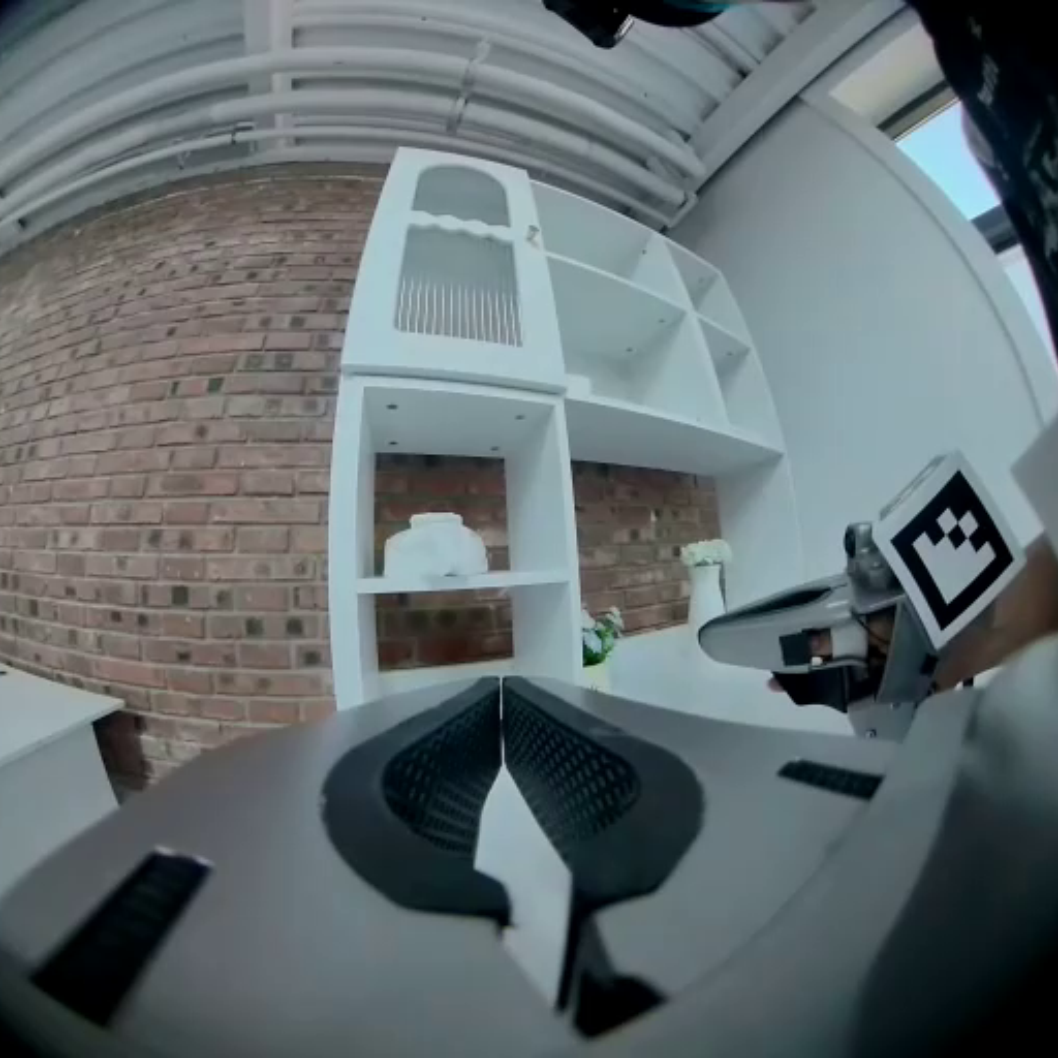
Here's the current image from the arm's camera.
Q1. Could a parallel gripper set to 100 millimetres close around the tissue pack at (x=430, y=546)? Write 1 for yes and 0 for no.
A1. 1

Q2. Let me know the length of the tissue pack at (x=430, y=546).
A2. It measures roughly 115 millimetres.

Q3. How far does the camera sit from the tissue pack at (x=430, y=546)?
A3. Somewhere near 328 millimetres.

